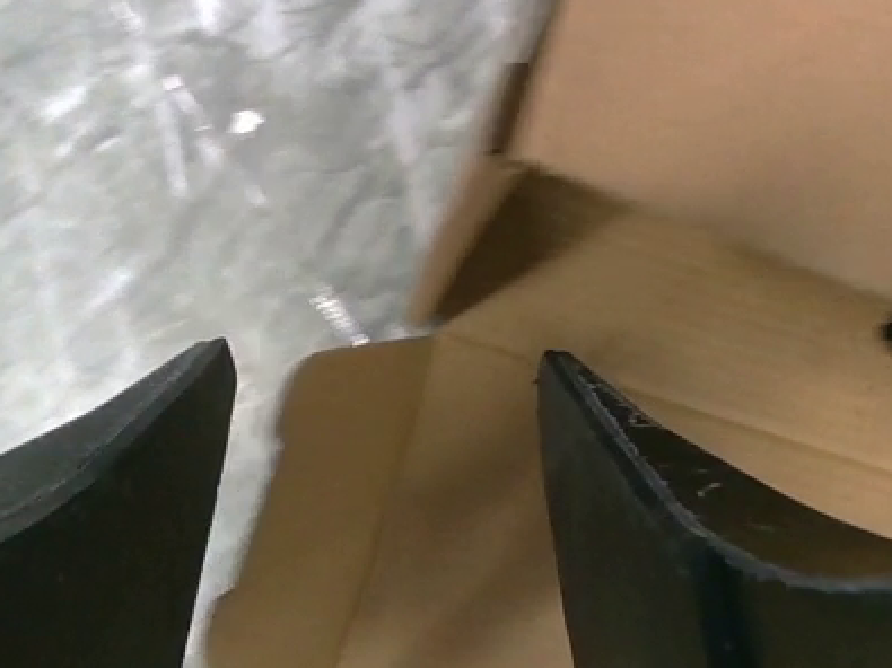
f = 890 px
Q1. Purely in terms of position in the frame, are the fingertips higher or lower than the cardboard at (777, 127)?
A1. lower

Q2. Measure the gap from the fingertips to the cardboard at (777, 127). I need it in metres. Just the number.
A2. 0.07

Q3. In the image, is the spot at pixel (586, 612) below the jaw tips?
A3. yes

